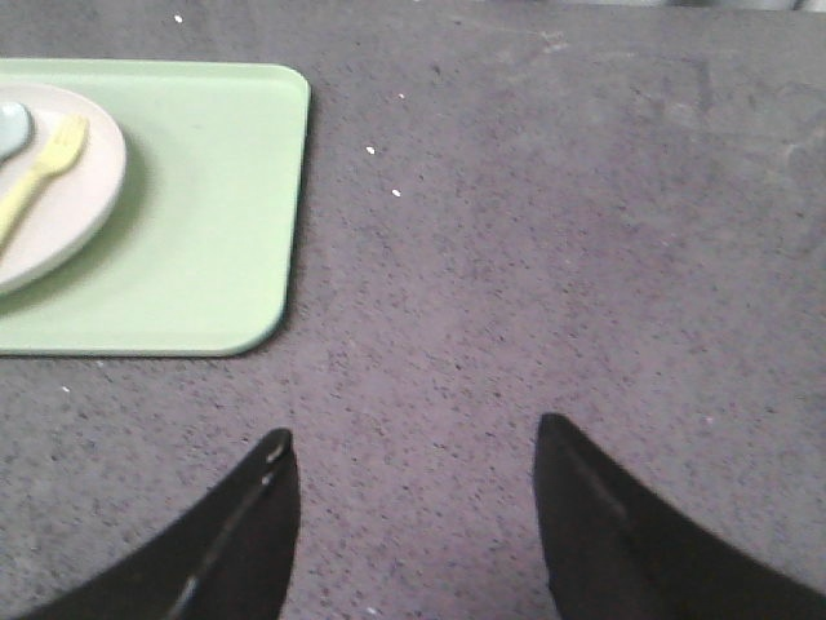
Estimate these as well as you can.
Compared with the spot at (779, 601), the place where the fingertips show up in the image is higher.
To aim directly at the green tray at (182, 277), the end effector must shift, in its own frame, down.
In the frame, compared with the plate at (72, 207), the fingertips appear lower.
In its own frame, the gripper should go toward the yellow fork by 25.3 cm left and 0.6 cm up.
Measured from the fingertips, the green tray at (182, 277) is 31.5 cm away.
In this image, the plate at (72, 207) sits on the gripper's left.
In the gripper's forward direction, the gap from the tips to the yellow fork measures 36.2 cm.
